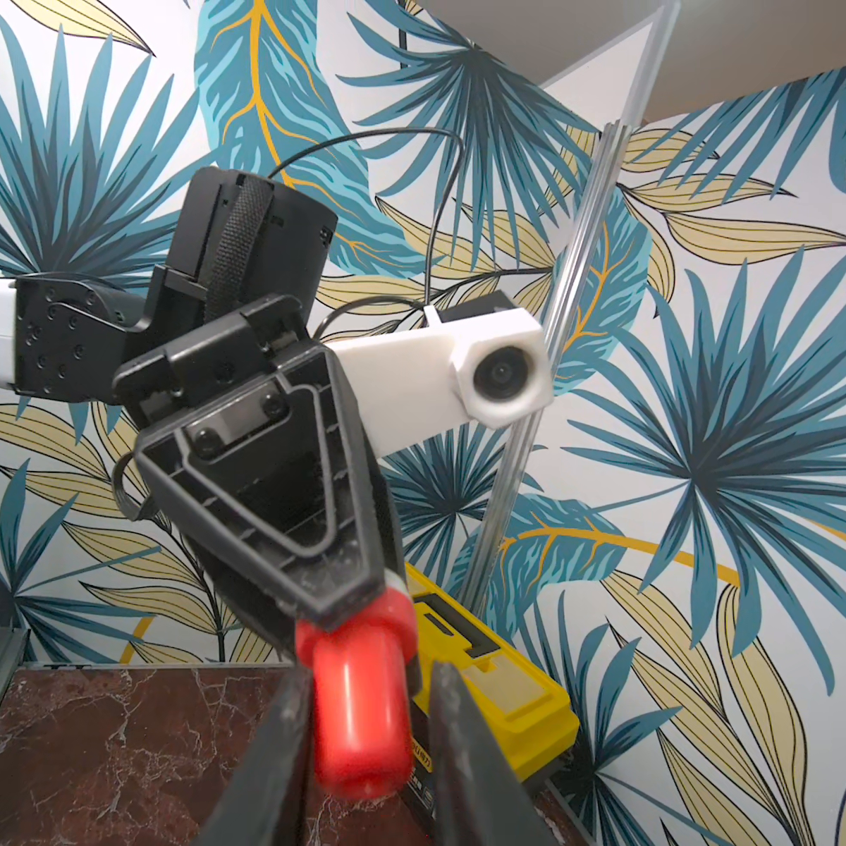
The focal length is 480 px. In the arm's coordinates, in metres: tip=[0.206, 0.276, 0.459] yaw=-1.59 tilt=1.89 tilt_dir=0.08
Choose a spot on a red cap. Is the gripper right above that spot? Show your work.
Red cap: at (359, 656)
Spot straight below the gripper: (373, 687)
Gap right in the image ≈ -0.005 m
Gap up in the image ≈ -0.005 m (measured parallel to the ground, though from here the point appears above the landing spot)
Image right, in the arm's axes = (cos(yaw), sin(yaw)) = (cos(-1.59), sin(-1.59)) = (-0.019, -1.000)
Image up, in the arm's axes = (-sin(yaw), cos(yaw)) = (1.000, -0.019)
Move = gap right × image right + gap up × image up = -0.005 × (-0.019, -1.000) + (-0.005) × (1.000, -0.019) = (-0.005, 0.005) m
Target = tip + move = (0.206, 0.276) + (-0.005, 0.005) = (0.201, 0.281) m
Length of the move = √((-0.005)² + 0.005²) = 0.007 m
Lined up (within 0.02 m)? 0.007 < 0.02, so yes
